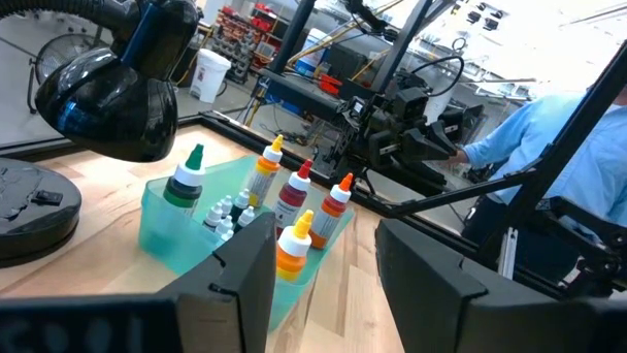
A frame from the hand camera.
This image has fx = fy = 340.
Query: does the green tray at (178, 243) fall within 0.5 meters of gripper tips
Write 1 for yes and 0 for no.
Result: 1
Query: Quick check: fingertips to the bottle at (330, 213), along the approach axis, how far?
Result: Approx. 12.8 inches.
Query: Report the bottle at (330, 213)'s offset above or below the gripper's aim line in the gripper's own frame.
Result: 6.4 inches down.
